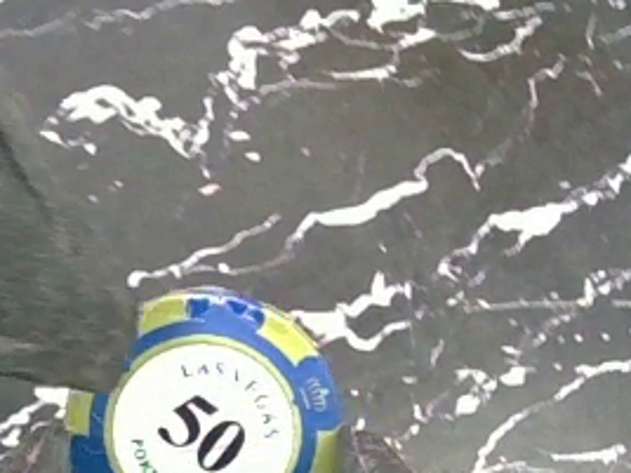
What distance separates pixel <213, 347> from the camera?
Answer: About 14.2cm.
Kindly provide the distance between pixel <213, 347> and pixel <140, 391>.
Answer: About 1.2cm.
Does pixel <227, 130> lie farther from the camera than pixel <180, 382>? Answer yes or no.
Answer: Yes.
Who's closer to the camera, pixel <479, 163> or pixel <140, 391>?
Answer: Pixel <140, 391>.
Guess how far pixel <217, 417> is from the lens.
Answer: About 14.4cm.
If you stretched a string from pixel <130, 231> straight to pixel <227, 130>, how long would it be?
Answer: About 6.2cm.
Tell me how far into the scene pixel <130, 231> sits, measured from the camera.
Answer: About 42.6cm.
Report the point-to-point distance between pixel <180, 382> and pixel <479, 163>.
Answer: About 31.4cm.
